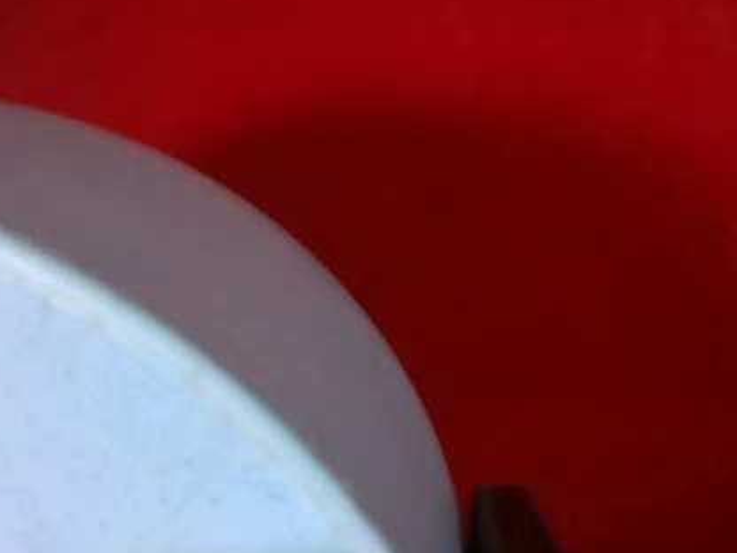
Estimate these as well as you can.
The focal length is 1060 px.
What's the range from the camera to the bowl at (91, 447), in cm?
About 12.7 centimeters.

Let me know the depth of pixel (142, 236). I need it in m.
About 0.086 meters.

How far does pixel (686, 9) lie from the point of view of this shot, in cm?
About 18.3 centimeters.

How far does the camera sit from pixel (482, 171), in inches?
About 7.4 inches.

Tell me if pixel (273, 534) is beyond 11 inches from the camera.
No.

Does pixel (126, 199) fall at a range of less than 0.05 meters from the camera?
No.

